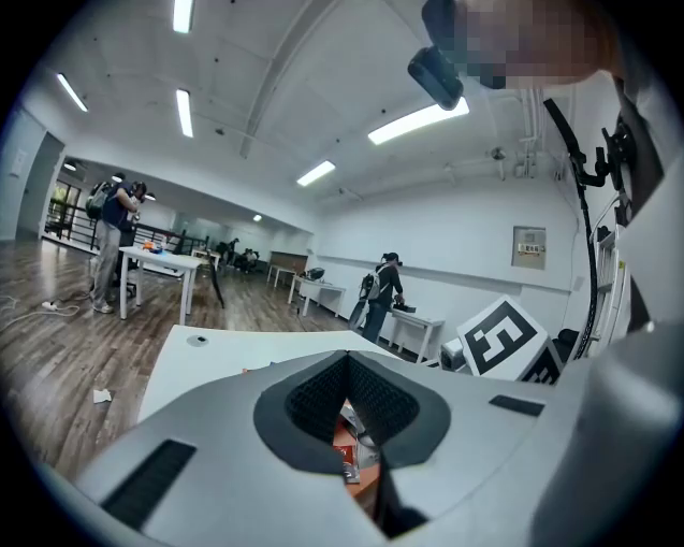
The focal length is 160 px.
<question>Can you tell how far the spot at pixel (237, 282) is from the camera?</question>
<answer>Looks like 4.408 m.</answer>
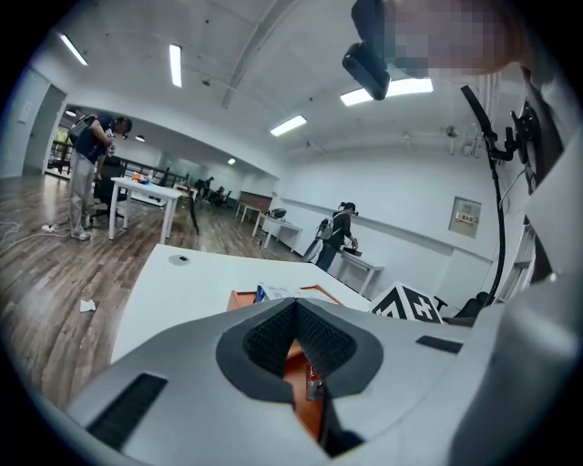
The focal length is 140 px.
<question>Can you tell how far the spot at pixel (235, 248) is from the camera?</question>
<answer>Looks like 2.519 m.</answer>
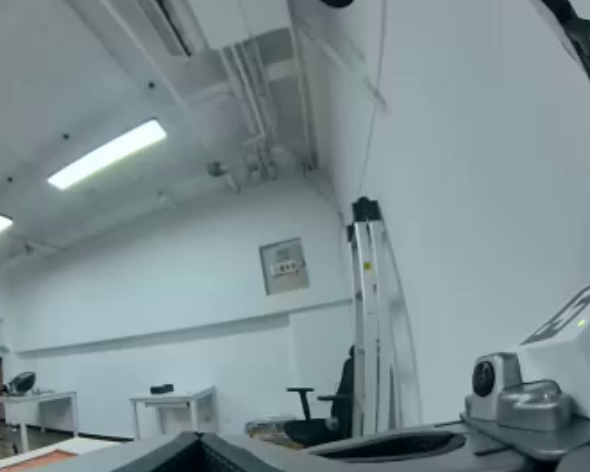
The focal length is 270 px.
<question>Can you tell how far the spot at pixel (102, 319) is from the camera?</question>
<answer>Looks like 2.830 m.</answer>
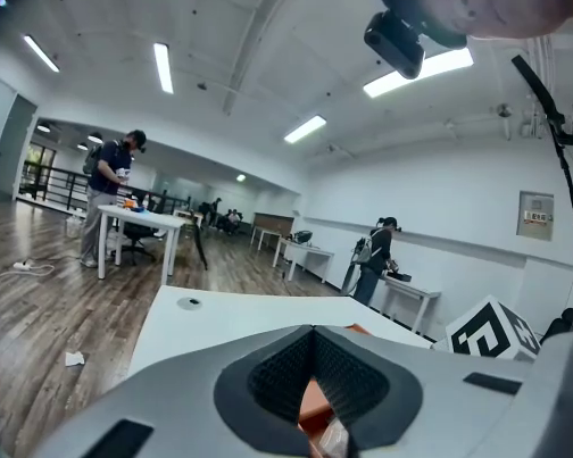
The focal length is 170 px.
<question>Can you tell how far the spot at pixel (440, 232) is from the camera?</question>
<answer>Looks like 1.802 m.</answer>
